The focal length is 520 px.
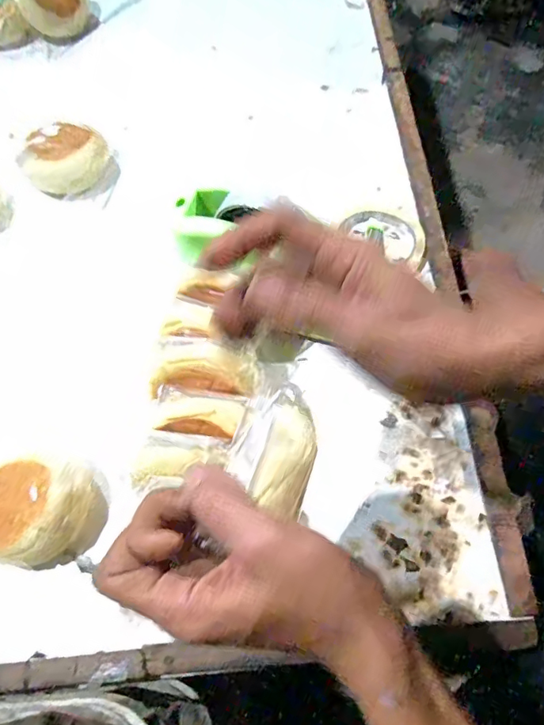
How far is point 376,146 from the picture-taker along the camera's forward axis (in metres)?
0.640

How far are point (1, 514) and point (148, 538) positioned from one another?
0.258 metres

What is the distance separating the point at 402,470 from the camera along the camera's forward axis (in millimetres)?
437

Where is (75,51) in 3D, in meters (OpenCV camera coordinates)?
(-0.252, -0.397, 0.741)

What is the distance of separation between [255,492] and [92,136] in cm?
53.2

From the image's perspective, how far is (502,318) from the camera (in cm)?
24.2

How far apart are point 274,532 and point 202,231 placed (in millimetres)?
296

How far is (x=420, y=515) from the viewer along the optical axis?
16.42 inches

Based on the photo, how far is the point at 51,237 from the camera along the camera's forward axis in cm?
61.1

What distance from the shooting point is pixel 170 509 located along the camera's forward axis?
0.234m

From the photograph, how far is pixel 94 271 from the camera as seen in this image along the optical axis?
605 millimetres

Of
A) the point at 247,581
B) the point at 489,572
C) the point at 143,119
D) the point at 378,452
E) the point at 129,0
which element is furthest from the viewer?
the point at 129,0

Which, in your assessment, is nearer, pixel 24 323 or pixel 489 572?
pixel 489 572

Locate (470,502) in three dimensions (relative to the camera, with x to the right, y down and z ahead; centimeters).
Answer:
(16.8, 12.0, 41.6)

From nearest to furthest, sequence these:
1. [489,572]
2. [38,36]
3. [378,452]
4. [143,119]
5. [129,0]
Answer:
[489,572] < [378,452] < [143,119] < [38,36] < [129,0]

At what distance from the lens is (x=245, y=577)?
7.83 inches

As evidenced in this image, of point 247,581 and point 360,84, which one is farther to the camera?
point 360,84

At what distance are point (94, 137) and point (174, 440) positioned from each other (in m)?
0.406

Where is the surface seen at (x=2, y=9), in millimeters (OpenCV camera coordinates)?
(-334, -434, 725)

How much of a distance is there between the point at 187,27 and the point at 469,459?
695 millimetres

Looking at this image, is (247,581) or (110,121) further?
(110,121)

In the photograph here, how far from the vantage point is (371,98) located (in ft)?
2.233

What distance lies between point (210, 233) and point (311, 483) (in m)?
0.225
